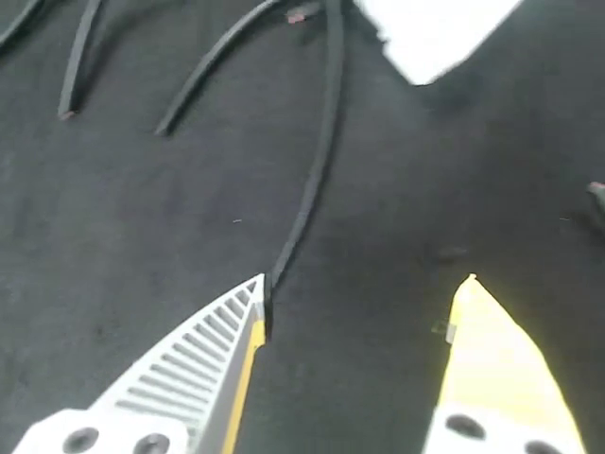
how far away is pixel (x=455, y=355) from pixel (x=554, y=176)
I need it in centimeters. 12 cm
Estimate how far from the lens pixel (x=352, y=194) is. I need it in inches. 7 in
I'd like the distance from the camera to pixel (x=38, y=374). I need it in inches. 6 in
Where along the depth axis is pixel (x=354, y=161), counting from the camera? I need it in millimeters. 168 mm
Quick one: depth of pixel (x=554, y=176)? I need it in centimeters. 17 cm
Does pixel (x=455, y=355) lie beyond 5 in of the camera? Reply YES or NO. NO
